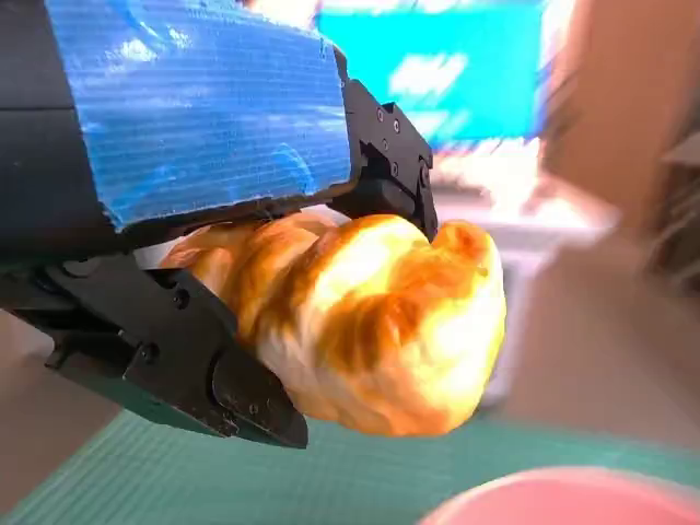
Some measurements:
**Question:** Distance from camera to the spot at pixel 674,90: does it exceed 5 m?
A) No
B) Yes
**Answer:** A)

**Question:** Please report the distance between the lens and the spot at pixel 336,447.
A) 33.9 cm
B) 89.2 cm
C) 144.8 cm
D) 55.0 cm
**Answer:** A)

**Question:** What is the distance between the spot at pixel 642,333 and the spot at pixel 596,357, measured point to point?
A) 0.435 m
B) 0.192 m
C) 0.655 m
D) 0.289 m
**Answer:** A)

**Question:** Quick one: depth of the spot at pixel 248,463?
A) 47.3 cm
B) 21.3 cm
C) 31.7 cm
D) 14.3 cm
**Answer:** C)

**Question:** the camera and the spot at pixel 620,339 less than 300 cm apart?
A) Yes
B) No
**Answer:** A)

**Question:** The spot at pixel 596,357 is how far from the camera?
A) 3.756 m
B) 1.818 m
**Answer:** B)

